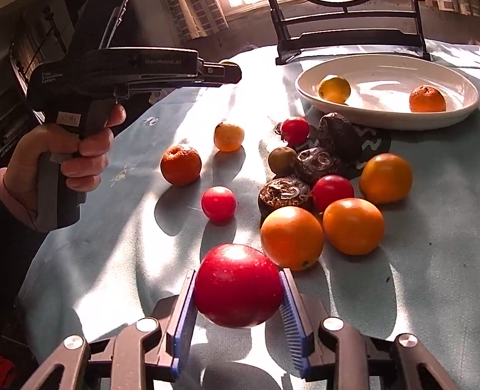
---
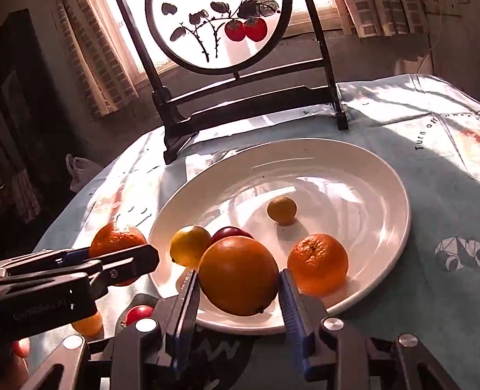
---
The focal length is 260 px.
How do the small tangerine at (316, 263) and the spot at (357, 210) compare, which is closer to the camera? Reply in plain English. It's the small tangerine at (316, 263).
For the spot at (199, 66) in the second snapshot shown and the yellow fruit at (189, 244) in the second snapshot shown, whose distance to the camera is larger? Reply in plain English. I think the spot at (199, 66) in the second snapshot shown.
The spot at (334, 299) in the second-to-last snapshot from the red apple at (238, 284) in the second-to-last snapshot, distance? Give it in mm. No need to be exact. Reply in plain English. roughly 69 mm
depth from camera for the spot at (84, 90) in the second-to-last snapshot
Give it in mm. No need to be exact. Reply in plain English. I'd estimate 136 mm.
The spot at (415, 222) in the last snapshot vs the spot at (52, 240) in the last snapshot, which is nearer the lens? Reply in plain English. The spot at (415, 222) in the last snapshot sits closer.
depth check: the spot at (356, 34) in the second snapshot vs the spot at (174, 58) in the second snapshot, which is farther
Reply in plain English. The spot at (356, 34) in the second snapshot is further away.
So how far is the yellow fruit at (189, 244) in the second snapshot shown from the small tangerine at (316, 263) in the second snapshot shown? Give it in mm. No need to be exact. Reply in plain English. Estimated: 113 mm.
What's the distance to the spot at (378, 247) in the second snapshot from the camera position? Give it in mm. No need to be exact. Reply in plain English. Roughly 181 mm.
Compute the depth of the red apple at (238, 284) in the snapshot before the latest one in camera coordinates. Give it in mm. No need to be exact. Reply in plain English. The camera is 98 mm from the red apple at (238, 284) in the snapshot before the latest one.
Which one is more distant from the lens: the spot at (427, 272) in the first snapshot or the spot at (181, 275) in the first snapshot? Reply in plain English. Looks like the spot at (181, 275) in the first snapshot.
